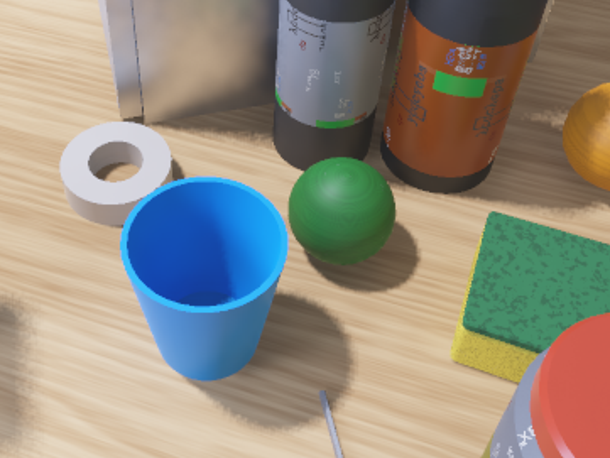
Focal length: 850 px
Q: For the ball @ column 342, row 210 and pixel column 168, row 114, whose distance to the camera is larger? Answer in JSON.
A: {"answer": "pixel column 168, row 114"}
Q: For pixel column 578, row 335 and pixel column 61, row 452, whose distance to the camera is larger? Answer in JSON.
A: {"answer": "pixel column 61, row 452"}
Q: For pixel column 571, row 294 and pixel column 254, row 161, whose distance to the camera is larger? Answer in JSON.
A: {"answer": "pixel column 254, row 161"}
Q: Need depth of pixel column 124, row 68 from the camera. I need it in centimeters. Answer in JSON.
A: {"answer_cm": 49.0}
